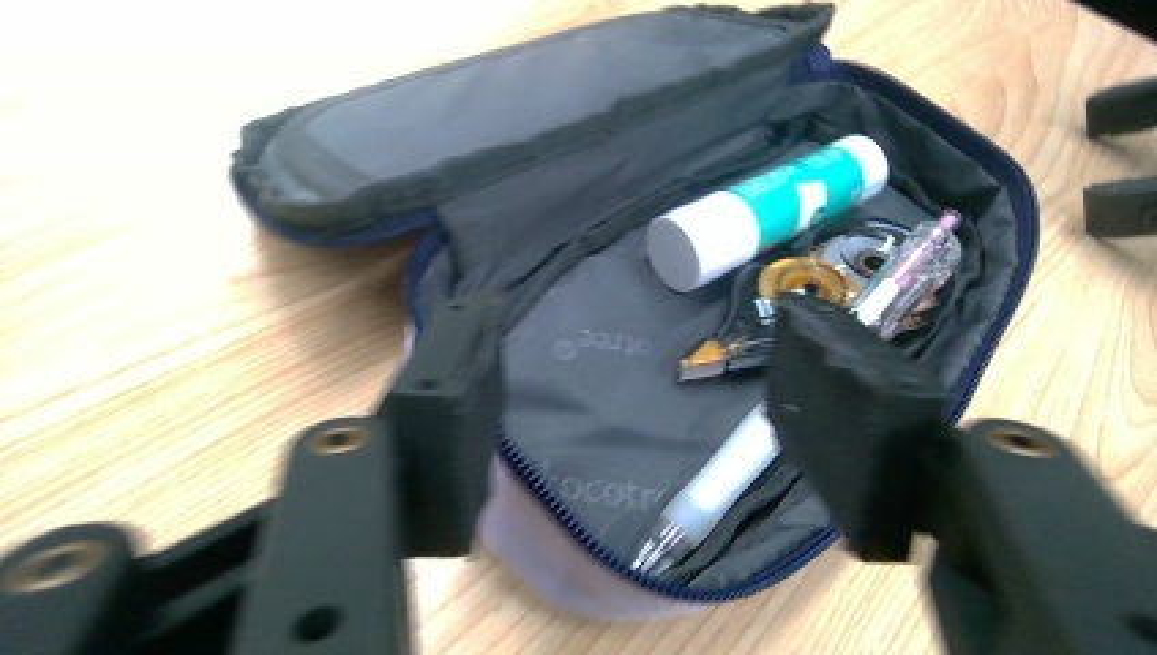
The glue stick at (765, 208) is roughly 2.4 centimetres across.
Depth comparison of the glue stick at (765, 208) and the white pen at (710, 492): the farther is the glue stick.
